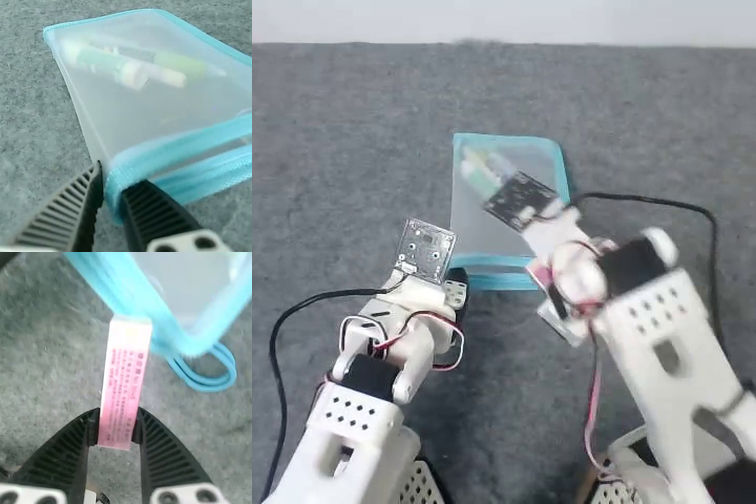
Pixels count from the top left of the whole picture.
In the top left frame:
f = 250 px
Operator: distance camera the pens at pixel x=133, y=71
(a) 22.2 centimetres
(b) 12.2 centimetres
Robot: a
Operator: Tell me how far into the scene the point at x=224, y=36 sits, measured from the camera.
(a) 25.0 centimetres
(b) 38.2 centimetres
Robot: a
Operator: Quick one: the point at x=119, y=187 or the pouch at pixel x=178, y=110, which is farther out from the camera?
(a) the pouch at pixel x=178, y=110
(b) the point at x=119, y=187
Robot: a
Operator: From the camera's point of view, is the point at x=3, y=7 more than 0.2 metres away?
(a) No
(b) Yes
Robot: b
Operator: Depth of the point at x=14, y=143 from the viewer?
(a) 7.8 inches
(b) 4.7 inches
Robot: a
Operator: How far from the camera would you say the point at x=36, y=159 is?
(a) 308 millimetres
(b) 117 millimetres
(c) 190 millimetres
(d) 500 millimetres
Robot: c
